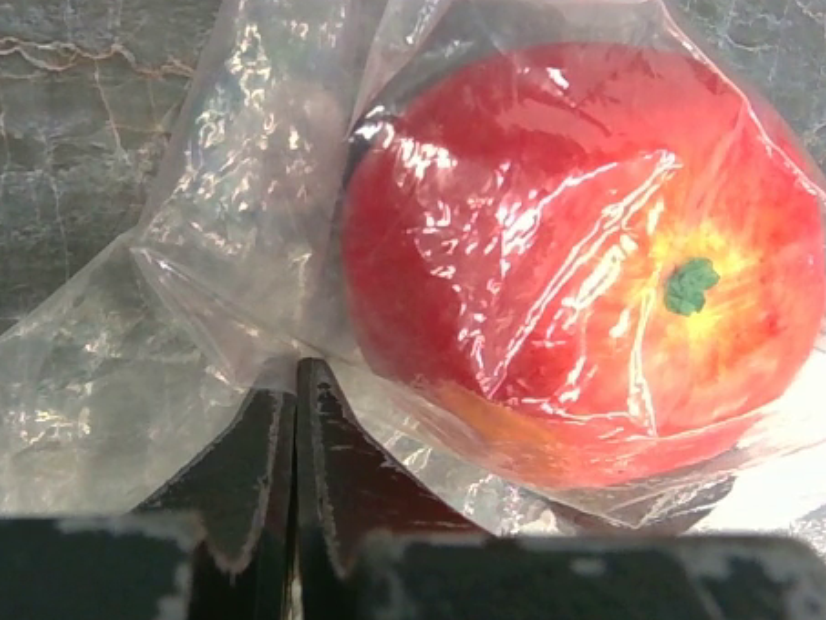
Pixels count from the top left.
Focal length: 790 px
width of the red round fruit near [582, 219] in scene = 0.073 metres
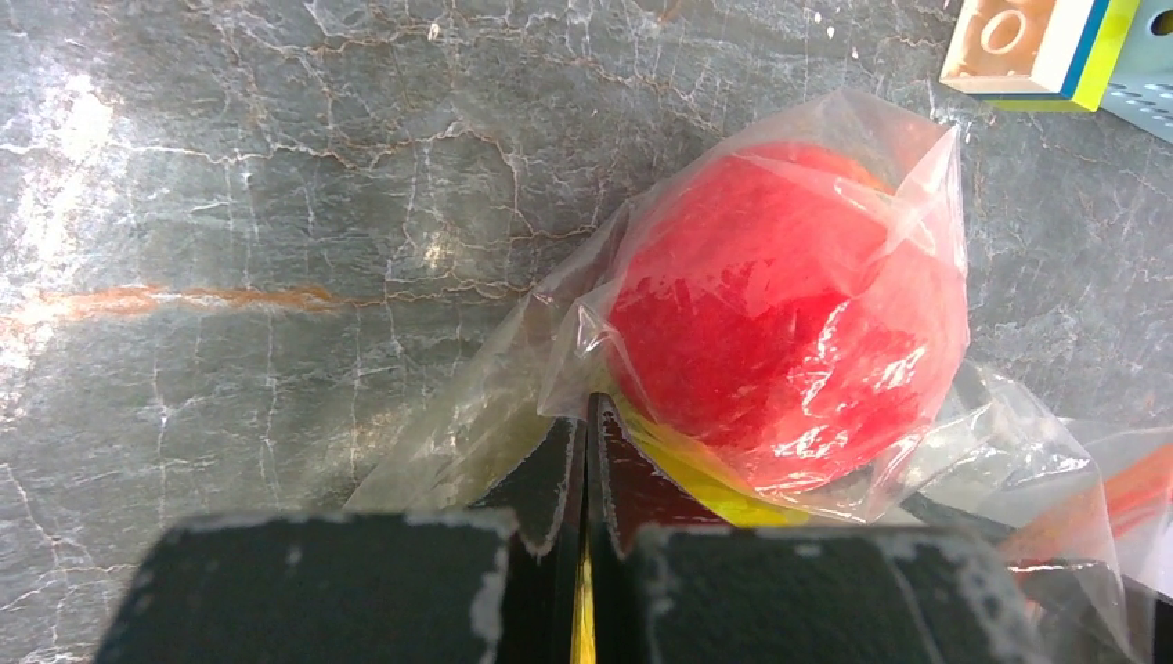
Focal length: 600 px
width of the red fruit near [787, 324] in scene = 0.073 metres
